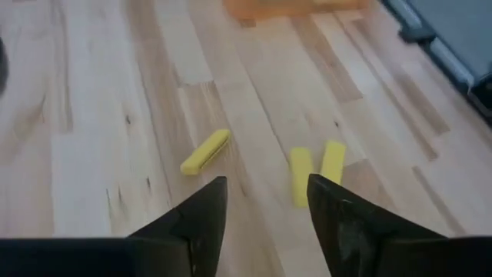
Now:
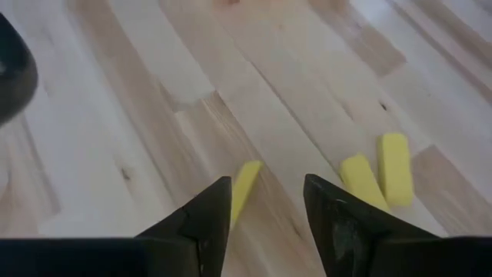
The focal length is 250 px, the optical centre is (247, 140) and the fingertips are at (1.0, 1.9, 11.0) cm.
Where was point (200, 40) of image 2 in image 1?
[213, 45]
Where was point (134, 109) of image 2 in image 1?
[149, 78]
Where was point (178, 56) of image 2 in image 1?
[193, 51]
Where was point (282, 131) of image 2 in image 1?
[253, 120]
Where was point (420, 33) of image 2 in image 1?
[380, 82]
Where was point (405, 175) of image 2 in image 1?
[337, 171]
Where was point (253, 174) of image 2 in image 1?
[222, 139]
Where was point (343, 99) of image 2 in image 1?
[306, 111]
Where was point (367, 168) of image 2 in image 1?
[308, 157]
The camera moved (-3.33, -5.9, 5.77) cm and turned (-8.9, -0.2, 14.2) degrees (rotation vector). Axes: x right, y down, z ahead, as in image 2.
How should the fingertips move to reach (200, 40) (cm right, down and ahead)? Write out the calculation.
Same point in image 1: (213, 45)
Lens distortion: small
Without the rotation = (213, 45) rotated by (8.9, 0.2, -14.2) degrees = (183, 10)
Parallax in y = 10 - 40 = -30 px
Pixels from centre = 10 - 140 = -130 px
Depth = (focal length * move down - pixels from centre * move ahead) / parallax = (250 * (-5.9) - (-130) * 5.77) / (-30) = (-1475 - (-750.1)) / (-30) = -724.9 / (-30) = 24.2 cm
Right of the camera = (x - centre x) * depth / focal length = (200 - 247) * 24.2 / 250 = -4.5 cm
Down from the camera = (y - centre y) * depth / focal length = (40 - 140) * 24.2 / 250 = -9.7 cm
From the fingertips = (right, down, depth) - fingertips = (-4.5, -9.7, 24.2) - (1.0, 1.9, 11.0) = (-5.5, -11.6, 13.2) cm
Between the fingers? no
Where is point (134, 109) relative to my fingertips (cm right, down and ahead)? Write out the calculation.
Same point in image 1: (149, 78)
Lens distortion: small
Without the rotation = (149, 78) rotated by (8.9, 0.2, -14.2) degrees = (128, 63)
Parallax in y = 63 - 109 = -46 px
Pixels from centre = 63 - 140 = -77 px
Depth = (focal length * move down - pixels from centre * move ahead) / parallax = (250 * (-5.9) - (-77) * 5.77) / (-46) = (-1475 - (-444.29)) / (-46) = -1030.71 / (-46) = 22.4 cm
Right of the camera: about -10.3 cm
Down from the camera: about -2.8 cm
From the fingertips = (right, down, depth) - fingertips = (-10.3, -2.8, 22.4) - (1.0, 1.9, 11.0) = (-11.3, -4.7, 11.4) cm
Between the fingers? no
